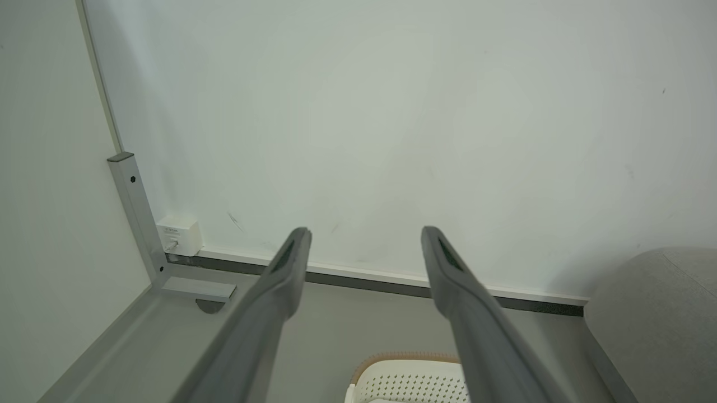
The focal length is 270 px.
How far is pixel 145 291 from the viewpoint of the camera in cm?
60.0

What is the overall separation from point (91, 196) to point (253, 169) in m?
0.291

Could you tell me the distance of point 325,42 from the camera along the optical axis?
1.639 feet

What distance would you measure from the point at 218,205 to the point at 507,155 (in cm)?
68.8

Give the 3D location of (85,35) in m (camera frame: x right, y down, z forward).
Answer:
(-0.426, -0.278, 0.395)

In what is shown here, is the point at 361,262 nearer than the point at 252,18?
No

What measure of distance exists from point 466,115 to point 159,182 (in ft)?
2.393

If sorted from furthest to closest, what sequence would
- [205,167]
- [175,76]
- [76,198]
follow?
[205,167] → [175,76] → [76,198]

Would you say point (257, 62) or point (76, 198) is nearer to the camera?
point (76, 198)

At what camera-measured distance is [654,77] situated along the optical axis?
0.474 meters

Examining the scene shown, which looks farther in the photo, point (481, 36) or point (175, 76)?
point (175, 76)

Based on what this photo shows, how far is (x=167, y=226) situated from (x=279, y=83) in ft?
1.512

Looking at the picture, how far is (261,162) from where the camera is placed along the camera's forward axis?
623 millimetres

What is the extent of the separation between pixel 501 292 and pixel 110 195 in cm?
91.4

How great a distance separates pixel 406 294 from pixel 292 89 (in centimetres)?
59.5

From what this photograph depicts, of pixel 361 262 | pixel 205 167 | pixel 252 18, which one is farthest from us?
pixel 361 262

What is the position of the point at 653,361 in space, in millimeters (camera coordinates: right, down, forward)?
(521, 263, 445)

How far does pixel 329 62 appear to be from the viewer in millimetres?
514

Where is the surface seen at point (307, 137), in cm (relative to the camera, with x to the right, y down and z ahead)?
(-11.0, -16.4, 58.7)

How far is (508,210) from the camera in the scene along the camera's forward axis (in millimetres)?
632

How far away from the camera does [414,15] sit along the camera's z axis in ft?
1.537

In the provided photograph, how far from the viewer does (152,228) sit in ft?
1.873

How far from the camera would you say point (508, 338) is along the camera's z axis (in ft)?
0.202
